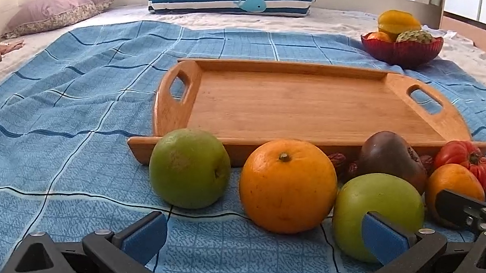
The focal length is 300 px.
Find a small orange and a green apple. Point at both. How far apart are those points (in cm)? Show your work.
Small orange: pixel (288, 180), depth ≈ 17.9 cm
Green apple: pixel (188, 161), depth ≈ 19.1 cm
Offset across the image ≈ 6.5 cm
Depth offset = 19.1 − 17.9 = 1.2 cm
Total distance = √(offset across the image² + depth offset²) = √(6.5² + 1.2²) = 6.6 cm
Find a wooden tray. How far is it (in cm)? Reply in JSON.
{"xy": [248, 104], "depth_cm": 35.8}
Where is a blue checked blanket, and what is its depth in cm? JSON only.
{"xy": [38, 154], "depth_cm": 23.8}
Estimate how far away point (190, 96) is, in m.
0.352
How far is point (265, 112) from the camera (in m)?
0.343
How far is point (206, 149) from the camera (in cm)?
19.9
